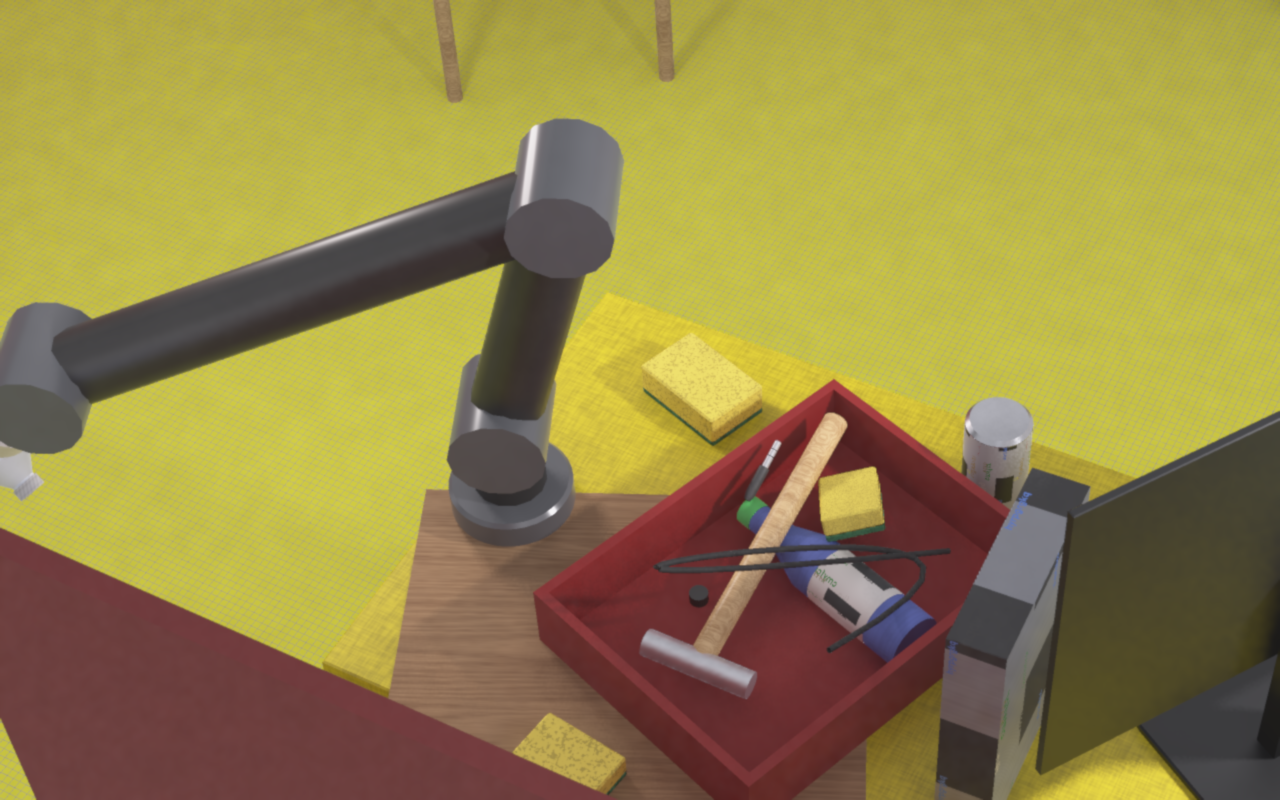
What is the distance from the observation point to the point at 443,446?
3591 mm

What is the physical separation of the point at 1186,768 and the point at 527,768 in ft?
2.85

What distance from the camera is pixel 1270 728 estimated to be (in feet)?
6.91

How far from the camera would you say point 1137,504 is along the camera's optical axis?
175.5 centimetres

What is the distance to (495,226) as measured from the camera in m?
2.05

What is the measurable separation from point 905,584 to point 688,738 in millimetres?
311

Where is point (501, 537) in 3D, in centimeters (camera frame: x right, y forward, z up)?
(-13.9, 233.6, -13.8)

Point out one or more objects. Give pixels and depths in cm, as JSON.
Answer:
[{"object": "cap", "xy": [698, 596], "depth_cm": 227.6}, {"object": "can", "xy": [998, 447], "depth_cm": 225.1}]

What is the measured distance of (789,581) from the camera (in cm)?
229.8

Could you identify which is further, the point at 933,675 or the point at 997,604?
the point at 933,675

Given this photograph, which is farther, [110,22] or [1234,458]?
[110,22]

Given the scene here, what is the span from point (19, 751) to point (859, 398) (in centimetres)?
92.2

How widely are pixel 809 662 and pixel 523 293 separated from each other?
453mm

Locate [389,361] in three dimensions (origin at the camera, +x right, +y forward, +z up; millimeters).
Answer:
(-400, 3721, 62)

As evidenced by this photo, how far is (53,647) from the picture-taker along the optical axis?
5.506 feet

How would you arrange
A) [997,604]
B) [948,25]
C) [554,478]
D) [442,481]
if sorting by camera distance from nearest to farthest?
[997,604], [554,478], [442,481], [948,25]

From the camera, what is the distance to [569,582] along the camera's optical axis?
7.312 ft

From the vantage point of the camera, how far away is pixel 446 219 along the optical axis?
6.768 ft
